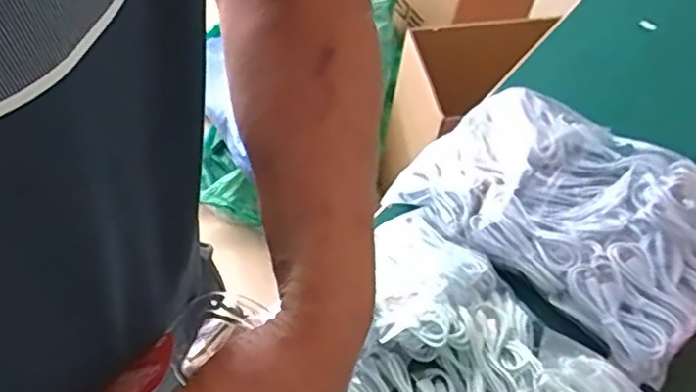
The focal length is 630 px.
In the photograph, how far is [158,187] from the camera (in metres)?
0.28

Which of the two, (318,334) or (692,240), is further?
(692,240)

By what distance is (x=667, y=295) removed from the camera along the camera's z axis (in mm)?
687

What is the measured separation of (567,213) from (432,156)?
167mm

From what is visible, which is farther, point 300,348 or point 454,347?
point 454,347

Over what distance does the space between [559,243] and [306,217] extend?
445 millimetres

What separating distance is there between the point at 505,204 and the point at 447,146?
0.11m

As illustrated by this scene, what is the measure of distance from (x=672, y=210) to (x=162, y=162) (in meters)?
0.62

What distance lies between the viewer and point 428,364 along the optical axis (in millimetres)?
649

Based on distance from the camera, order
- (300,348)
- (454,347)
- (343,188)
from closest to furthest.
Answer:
(300,348)
(343,188)
(454,347)

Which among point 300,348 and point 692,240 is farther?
point 692,240

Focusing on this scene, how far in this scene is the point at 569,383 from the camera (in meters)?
0.60

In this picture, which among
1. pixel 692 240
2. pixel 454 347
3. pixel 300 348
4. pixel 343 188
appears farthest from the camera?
pixel 692 240

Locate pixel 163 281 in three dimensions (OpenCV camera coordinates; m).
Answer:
(-0.100, 0.046, 0.324)

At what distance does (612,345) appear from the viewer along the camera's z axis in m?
0.67

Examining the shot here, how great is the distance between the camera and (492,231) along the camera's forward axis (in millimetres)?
712

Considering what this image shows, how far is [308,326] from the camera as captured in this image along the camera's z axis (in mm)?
302

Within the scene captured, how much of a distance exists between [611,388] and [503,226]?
0.19 metres

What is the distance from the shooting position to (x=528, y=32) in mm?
1413

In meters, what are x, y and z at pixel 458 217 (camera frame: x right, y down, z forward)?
(0.120, 0.027, 0.737)

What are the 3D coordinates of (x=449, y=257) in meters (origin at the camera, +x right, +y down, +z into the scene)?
(0.107, 0.070, 0.704)

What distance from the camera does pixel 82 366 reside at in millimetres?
277

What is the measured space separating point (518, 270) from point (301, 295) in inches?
17.72
